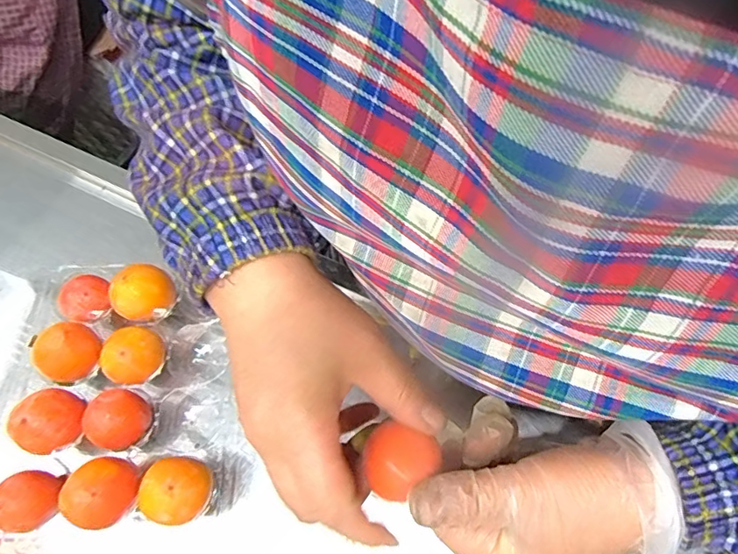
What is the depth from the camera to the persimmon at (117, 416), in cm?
34.4
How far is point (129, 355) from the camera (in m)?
0.34
